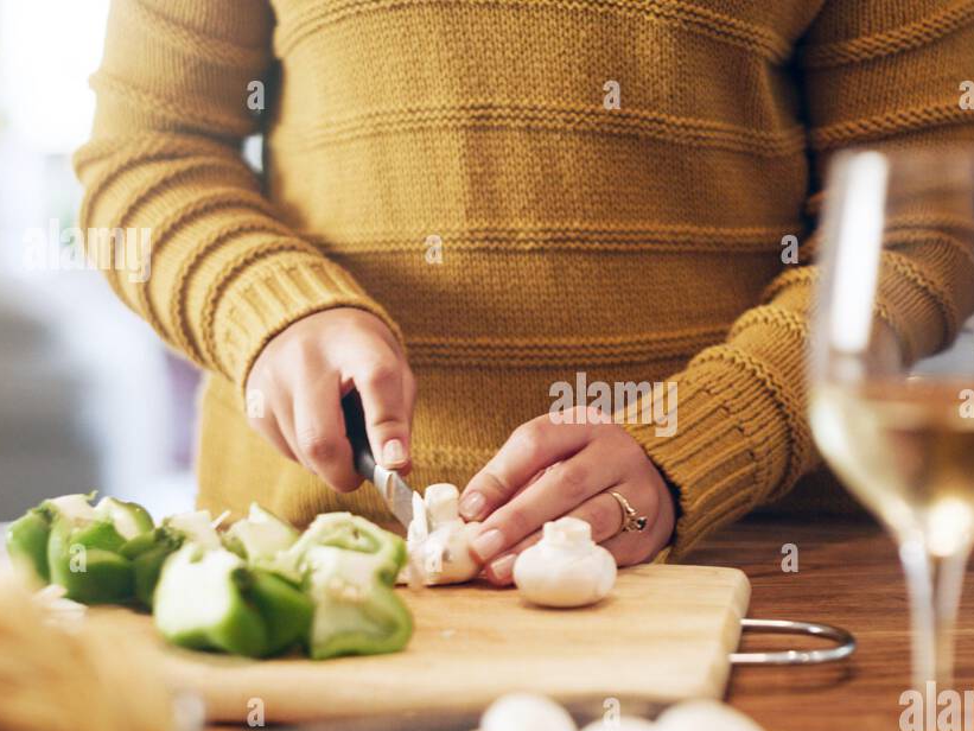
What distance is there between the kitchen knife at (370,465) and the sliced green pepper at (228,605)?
24.5 cm

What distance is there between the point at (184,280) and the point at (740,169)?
34.1 cm

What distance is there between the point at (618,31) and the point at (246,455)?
35.8 cm

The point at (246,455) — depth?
Maybe 131.2 cm.

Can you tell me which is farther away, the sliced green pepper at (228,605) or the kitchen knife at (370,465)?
The kitchen knife, I'd say.

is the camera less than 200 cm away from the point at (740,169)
Yep.

